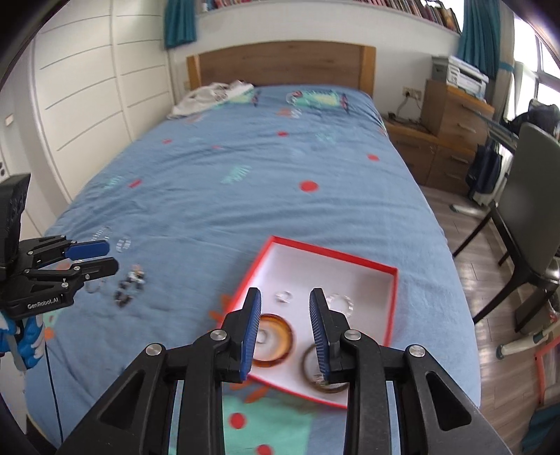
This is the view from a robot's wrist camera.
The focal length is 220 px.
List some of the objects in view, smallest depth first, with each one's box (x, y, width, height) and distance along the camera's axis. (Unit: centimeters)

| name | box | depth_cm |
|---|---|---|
| small silver ring | [275, 291, 18, 12] | 31.0 |
| white red-rimmed box | [226, 236, 172, 172] | 33.9 |
| white cloth | [168, 80, 85, 39] | 119.5 |
| wooden drawer cabinet | [426, 146, 48, 48] | 124.5 |
| wooden drawer cabinet | [390, 133, 46, 52] | 126.4 |

